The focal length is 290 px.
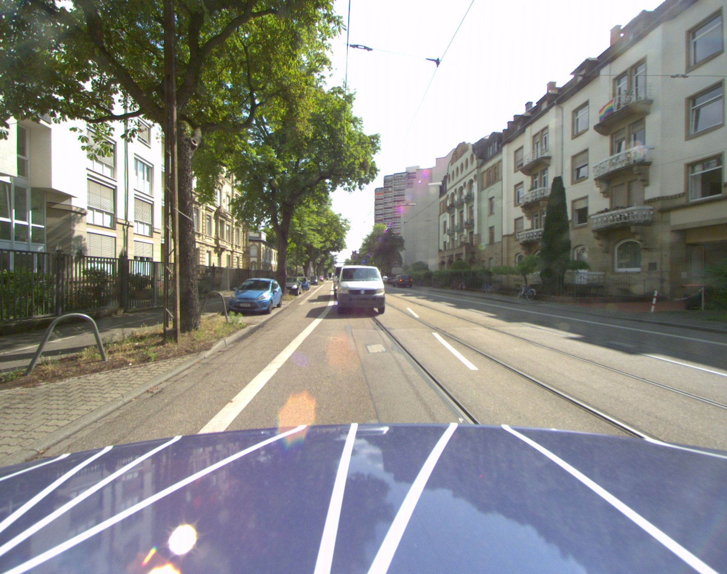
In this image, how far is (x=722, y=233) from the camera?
49.1ft

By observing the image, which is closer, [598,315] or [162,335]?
[162,335]

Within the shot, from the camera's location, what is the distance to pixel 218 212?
32.5m

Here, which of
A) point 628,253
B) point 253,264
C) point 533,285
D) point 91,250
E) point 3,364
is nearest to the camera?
point 3,364

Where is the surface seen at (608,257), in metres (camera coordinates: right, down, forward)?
(16.22, -1.97, 19.99)

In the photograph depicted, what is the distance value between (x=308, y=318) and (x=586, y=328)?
31.7ft

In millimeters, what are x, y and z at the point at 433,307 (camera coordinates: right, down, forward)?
(3538, 1056, 15245)

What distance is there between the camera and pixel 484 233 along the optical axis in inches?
1438

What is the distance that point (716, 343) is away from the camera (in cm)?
783

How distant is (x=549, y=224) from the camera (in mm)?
18075

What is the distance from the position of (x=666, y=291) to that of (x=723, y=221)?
4105 mm

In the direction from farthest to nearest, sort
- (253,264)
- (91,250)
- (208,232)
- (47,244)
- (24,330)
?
(253,264), (208,232), (91,250), (47,244), (24,330)

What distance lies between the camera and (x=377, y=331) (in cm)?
890

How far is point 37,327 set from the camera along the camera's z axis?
7.24 meters

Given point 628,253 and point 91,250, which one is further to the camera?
point 628,253

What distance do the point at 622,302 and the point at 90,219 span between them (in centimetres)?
2962

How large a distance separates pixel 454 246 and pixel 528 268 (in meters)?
26.6

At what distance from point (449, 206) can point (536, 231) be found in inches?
829

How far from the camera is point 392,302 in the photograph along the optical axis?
17.7 metres

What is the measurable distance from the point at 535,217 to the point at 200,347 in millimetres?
29544

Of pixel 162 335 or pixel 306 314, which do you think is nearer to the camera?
pixel 162 335

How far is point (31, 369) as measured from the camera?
491 centimetres

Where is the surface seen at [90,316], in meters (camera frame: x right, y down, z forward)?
(-8.58, 0.92, 9.00)
